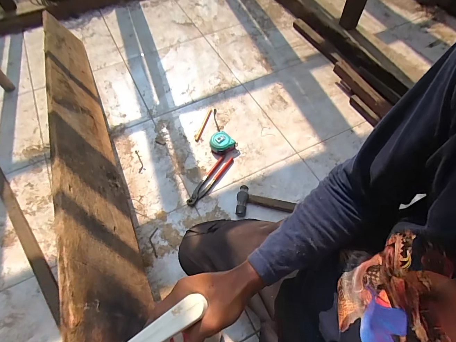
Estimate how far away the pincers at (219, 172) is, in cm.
86.9
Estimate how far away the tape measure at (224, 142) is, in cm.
93.1
